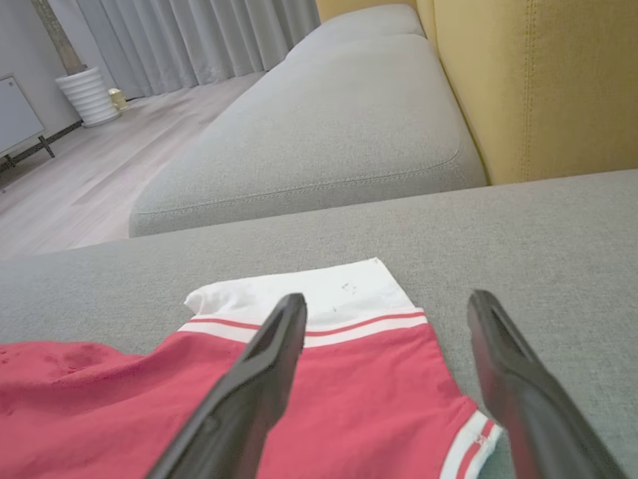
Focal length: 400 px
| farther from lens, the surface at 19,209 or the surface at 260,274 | surface at 19,209 |
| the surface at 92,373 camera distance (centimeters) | 25 |
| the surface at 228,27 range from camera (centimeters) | 361 |
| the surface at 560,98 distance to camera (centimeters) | 41 |
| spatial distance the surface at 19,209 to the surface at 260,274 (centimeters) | 217 |
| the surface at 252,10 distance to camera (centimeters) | 350 |
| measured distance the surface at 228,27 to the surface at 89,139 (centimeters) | 149 |
